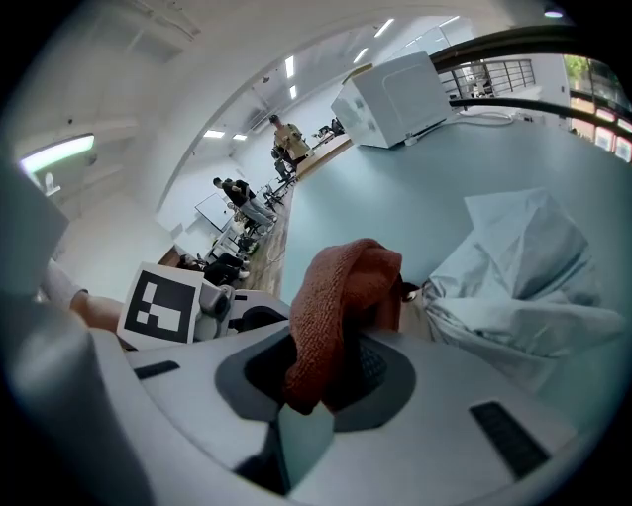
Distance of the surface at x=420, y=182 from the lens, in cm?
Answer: approx. 24.1 cm
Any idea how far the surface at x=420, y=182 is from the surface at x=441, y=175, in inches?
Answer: approx. 1.7 in
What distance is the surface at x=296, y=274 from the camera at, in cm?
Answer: approx. 30.9 cm
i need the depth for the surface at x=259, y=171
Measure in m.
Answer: approx. 5.221 m
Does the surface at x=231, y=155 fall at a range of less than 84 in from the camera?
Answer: no
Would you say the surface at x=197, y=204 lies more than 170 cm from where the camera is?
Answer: yes
